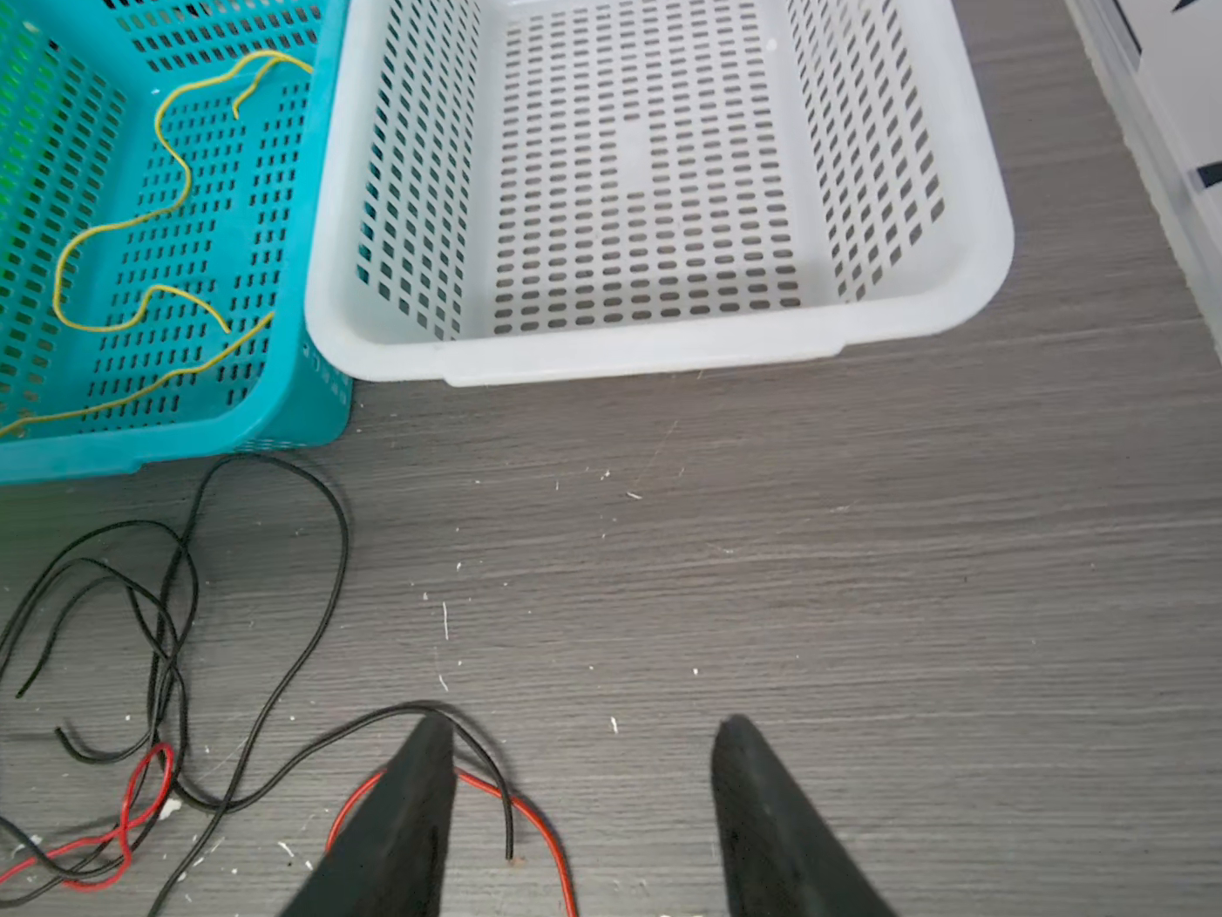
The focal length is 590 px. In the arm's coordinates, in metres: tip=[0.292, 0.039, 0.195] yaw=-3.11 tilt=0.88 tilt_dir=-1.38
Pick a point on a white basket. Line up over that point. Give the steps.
White basket: at (661, 161)
Where the gripper would land: (673, 701)
Gap right in the image ≈ 0.006 m (measured parallel to the ground, though from here the point appears left of the landing spot)
Gap up in the image ≈ 0.275 m
Image right, in the arm's axes = (cos(yaw), sin(yaw)) = (cos(-3.11), sin(-3.11)) = (-1.000, -0.032)
Image up, in the arm's axes = (-sin(yaw), cos(yaw)) = (0.032, -1.000)
Move = gap right × image right + gap up × image up = 0.006 × (-1.000, -0.032) + 0.275 × (0.032, -1.000) = (0.003, -0.275) m
New position = tip + move = (0.292, 0.039) + (0.003, -0.275) = (0.295, -0.236) m
Distance to move = √(0.003² + (-0.275)²) = 0.275 m
Lined up before the move (within 0.02 m)? 0.275 ≥ 0.02, so no
